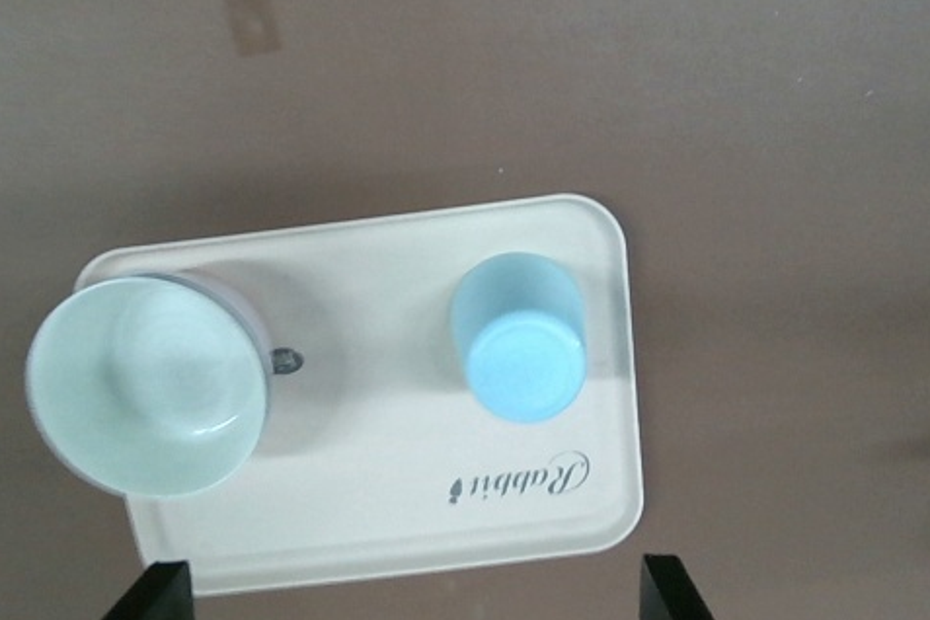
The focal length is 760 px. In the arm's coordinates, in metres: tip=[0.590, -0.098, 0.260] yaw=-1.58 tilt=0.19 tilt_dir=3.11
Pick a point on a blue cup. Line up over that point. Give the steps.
Blue cup: pixel (519, 336)
Where the gripper would land: (450, 265)
Offset right in the image ≈ 0.032 m
Offset up in the image ≈ -0.012 m
Image right, in the arm's axes = (cos(yaw), sin(yaw)) = (cos(-1.58), sin(-1.58)) = (-0.009, -1.000)
Image up, in the arm's axes = (-sin(yaw), cos(yaw)) = (1.000, -0.009)
Move = offset right * image right + offset up * image up = 0.032 * (-0.009, -1.000) + (-0.012) * (1.000, -0.009) = (-0.012, -0.032) m
New position = tip + move = (0.590, -0.098) + (-0.012, -0.032) = (0.578, -0.130) m
Distance to move = sqrt((-0.012)^2 + (-0.032)^2) = 0.034 m
Lined up before moving (within 0.02 m)? 0.034 >= 0.02, so no
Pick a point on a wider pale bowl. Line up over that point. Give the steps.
Wider pale bowl: pixel (147, 387)
Where the gripper would land: (450, 265)
Offset right in the image ≈ -0.172 m
Offset up in the image ≈ -0.061 m
Image right, in the arm's axes = (cos(yaw), sin(yaw)) = (cos(-1.58), sin(-1.58)) = (-0.009, -1.000)
Image up, in the arm's axes = (-sin(yaw), cos(yaw)) = (1.000, -0.009)
Move = offset right * image right + offset up * image up = -0.172 * (-0.009, -1.000) + (-0.061) * (1.000, -0.009) = (-0.059, 0.173) m
New position = tip + move = (0.590, -0.098) + (-0.059, 0.173) = (0.531, 0.075) m
Distance to move = sqrt((-0.059)^2 + 0.173^2) = 0.183 m
Lined up before moving (within 0.02 m)? 0.183 >= 0.02, so no
